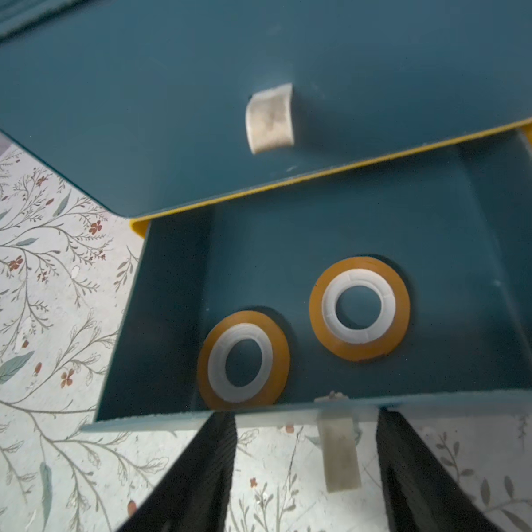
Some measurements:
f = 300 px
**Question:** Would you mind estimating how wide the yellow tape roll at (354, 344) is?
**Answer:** 5.6 cm

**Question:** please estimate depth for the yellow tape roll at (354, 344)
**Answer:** 16.1 cm

